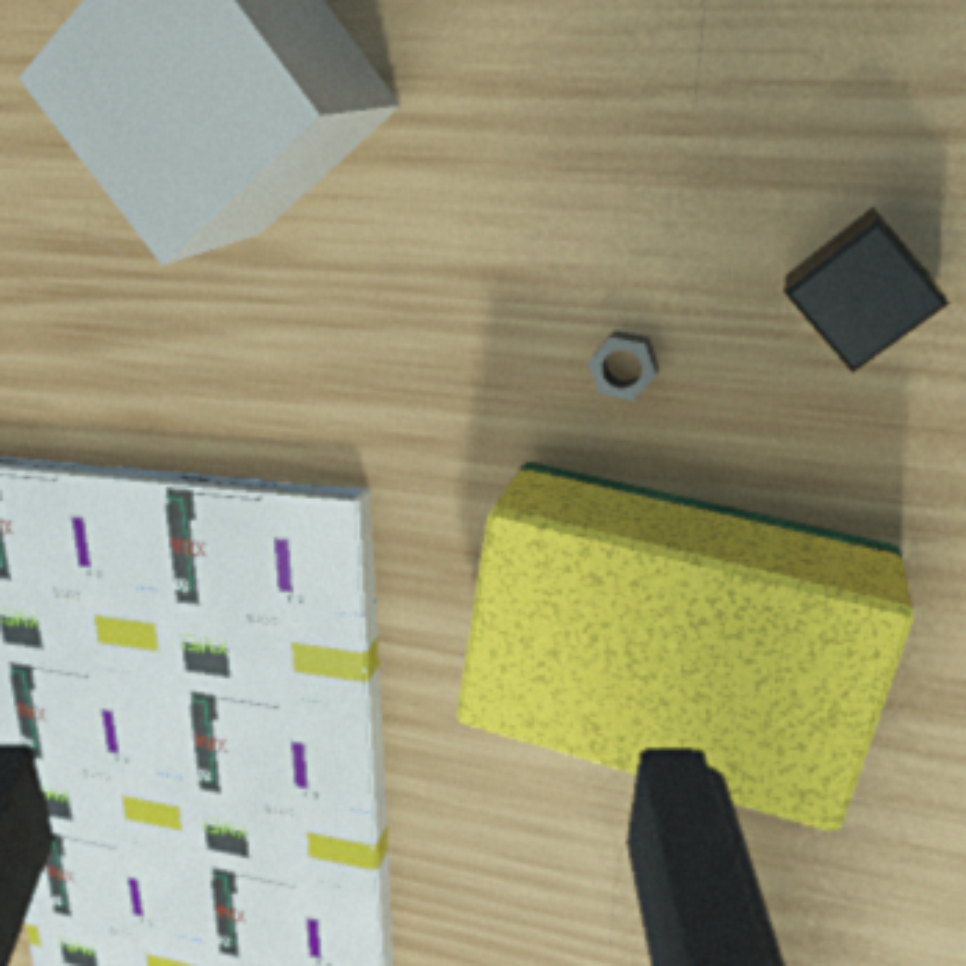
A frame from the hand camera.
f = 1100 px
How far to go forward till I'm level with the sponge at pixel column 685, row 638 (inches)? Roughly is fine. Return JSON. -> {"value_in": 5}
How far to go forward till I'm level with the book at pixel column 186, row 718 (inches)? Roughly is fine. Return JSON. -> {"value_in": 8}
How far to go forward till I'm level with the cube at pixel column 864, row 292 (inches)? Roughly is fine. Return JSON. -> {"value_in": 6}
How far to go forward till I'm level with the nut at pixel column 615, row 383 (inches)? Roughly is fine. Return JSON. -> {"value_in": 7}
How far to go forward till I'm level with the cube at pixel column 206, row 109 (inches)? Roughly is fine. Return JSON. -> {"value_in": 7}
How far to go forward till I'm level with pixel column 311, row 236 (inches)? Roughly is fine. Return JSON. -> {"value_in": 8}
